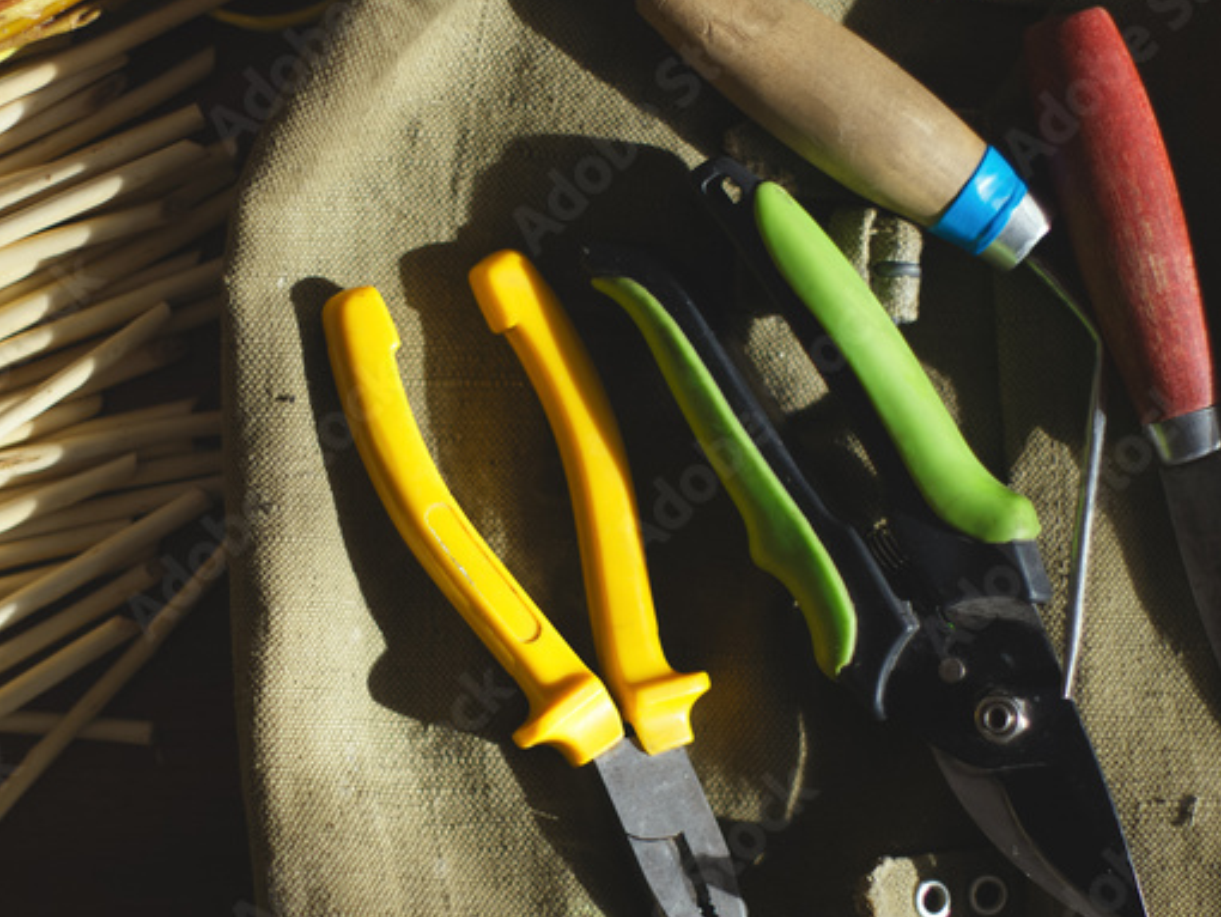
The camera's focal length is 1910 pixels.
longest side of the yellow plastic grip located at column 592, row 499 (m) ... 0.108
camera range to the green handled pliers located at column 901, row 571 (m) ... 0.392
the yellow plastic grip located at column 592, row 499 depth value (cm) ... 39.6
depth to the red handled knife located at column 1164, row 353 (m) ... 0.390
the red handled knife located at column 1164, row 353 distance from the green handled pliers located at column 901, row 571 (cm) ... 6.9
